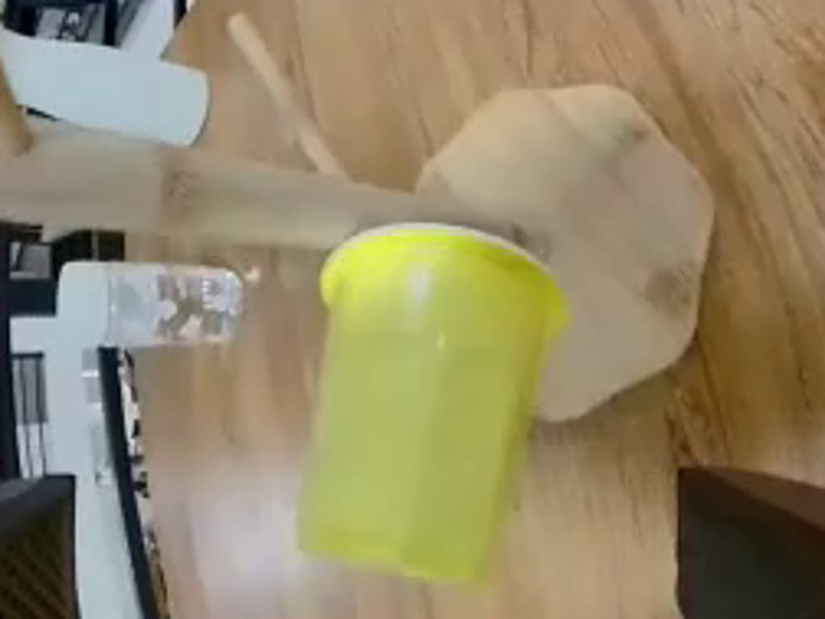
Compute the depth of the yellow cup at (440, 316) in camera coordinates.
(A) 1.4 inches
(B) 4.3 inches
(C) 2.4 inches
B
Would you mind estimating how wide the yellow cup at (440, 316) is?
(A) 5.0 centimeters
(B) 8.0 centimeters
A
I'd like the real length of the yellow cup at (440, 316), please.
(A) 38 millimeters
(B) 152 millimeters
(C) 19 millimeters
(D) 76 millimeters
D
